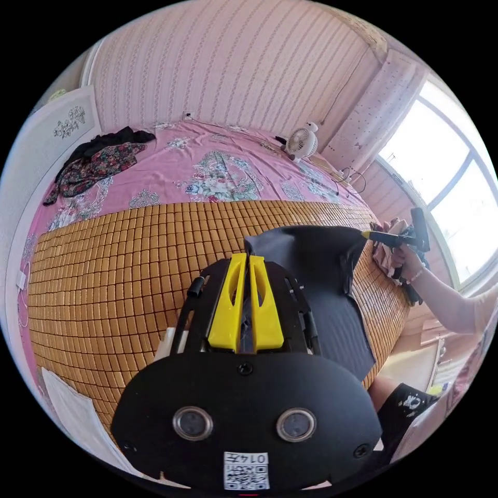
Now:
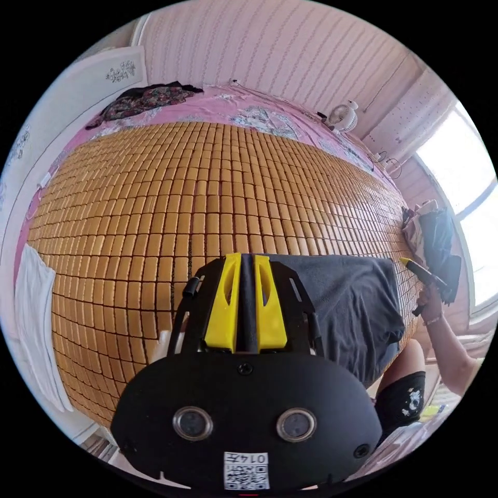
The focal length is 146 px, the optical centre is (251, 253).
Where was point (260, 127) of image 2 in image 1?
[219, 193]
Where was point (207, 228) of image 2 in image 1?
hidden
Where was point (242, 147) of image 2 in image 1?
[206, 240]
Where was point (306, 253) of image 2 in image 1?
hidden
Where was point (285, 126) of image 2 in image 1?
[245, 179]
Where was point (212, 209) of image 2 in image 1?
hidden
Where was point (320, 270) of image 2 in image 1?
hidden
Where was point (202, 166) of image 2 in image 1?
[174, 288]
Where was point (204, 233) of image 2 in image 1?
hidden
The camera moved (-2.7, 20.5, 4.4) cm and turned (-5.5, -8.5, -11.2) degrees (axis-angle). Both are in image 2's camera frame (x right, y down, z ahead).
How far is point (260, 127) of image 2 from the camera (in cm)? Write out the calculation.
Match in image 1: (219, 193)
Lens distortion: too large to triangulate
Estimated depth ≈ 43.4 cm
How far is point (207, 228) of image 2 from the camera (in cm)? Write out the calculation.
Match in image 1: hidden, so can't triangulate
Estimated depth ≈ 23.1 cm
